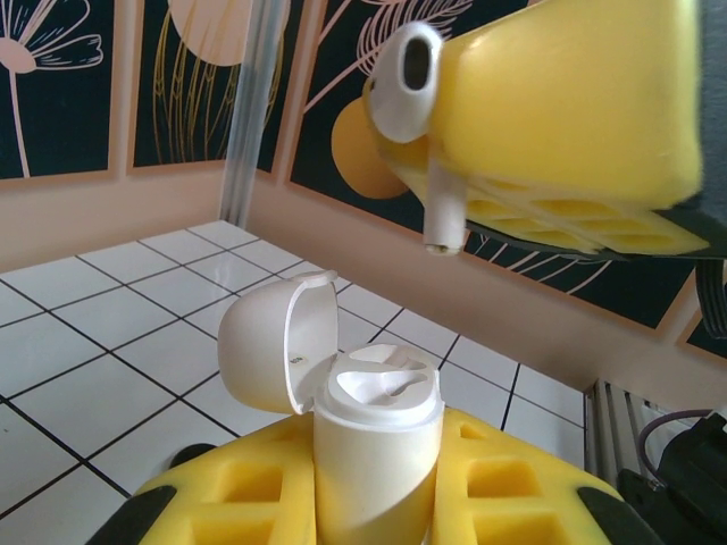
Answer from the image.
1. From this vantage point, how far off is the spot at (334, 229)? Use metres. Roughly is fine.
Approx. 0.84 m
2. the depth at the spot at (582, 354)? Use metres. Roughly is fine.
Approx. 0.72 m
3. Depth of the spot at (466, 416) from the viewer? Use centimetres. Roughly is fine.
Approx. 8 cm
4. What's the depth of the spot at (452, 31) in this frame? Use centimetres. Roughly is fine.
Approx. 67 cm
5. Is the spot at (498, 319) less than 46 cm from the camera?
No
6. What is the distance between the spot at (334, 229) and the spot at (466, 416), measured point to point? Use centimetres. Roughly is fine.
Approx. 77 cm
